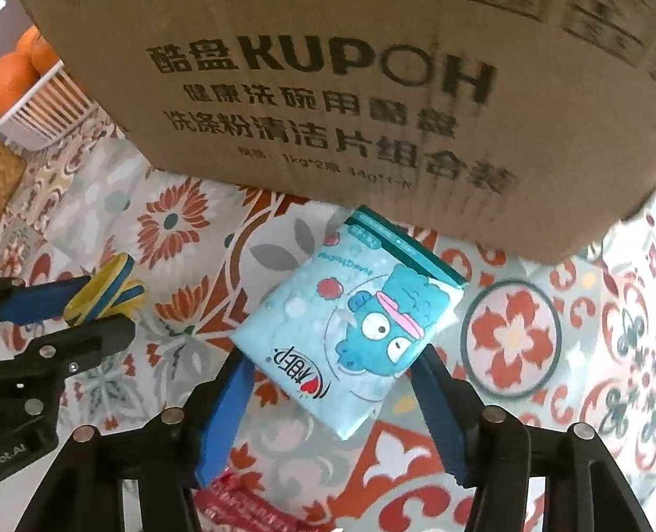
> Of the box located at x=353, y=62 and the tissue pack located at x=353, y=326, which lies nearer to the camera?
The box is the nearer one.
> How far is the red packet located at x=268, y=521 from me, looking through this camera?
It's about 10 cm away.
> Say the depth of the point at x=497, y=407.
I'd say 7 cm.
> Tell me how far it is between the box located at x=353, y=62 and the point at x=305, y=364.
Roughly 8 cm.
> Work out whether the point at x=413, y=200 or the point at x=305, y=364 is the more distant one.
Probably the point at x=413, y=200.
